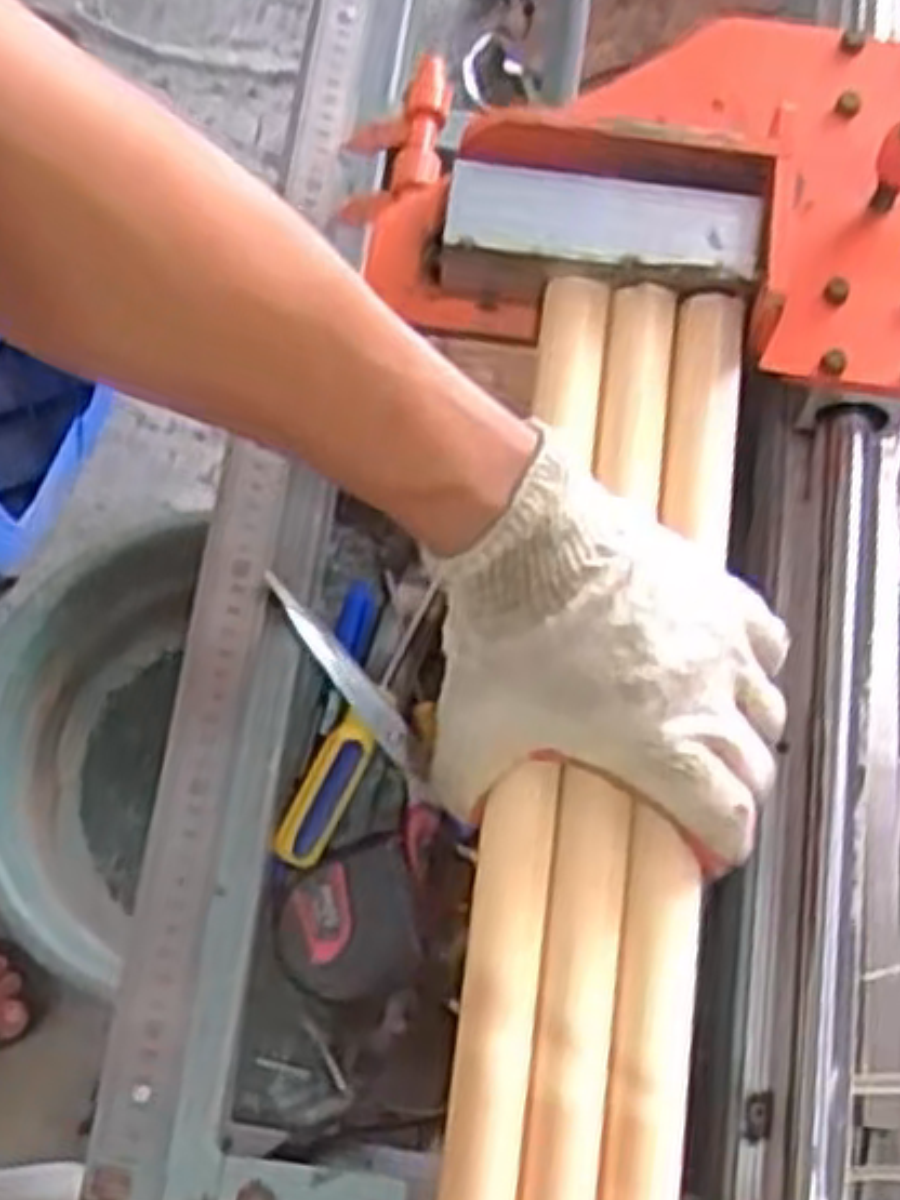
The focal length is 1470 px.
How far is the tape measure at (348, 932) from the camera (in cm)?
62.3
